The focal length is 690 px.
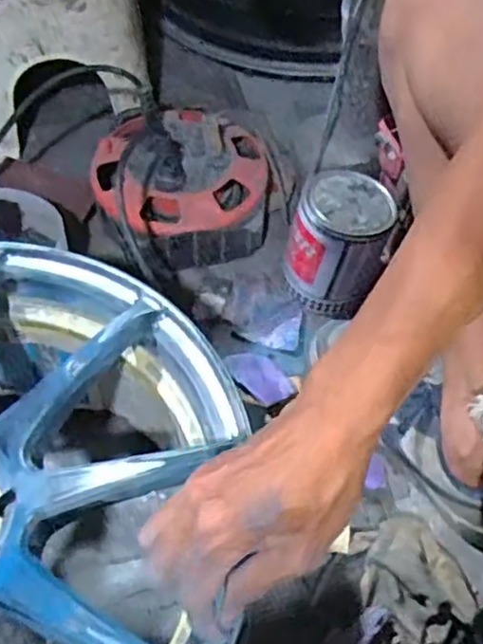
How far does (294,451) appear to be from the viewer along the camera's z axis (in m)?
0.358

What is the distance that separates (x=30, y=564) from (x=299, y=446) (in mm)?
188

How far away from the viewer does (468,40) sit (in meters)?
0.460

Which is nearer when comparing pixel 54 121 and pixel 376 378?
pixel 376 378

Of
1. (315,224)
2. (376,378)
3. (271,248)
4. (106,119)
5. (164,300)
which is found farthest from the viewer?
(106,119)

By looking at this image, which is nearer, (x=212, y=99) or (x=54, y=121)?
(x=54, y=121)

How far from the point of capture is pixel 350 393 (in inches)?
14.02

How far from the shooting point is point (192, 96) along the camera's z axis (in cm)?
100.6

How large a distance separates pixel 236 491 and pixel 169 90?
77.6 cm

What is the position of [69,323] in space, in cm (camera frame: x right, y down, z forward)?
(-14.1, 0.0, 58.0)

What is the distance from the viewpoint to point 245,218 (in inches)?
30.53

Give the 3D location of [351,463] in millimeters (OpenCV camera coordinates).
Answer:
(57, 72, 354)

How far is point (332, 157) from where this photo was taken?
0.819 meters

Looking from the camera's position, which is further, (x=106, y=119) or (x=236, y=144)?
(x=106, y=119)

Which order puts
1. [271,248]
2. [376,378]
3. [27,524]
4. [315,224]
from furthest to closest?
[271,248]
[315,224]
[27,524]
[376,378]

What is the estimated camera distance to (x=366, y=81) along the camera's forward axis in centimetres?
75.5

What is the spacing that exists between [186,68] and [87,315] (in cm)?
57.0

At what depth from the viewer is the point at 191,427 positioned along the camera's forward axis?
0.522 metres

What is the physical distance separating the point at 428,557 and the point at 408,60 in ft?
1.372

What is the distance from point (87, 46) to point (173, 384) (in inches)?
18.71

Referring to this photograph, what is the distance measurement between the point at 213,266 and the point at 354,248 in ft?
0.602

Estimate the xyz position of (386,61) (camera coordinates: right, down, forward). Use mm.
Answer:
(119, -213, 545)

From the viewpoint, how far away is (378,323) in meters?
0.362
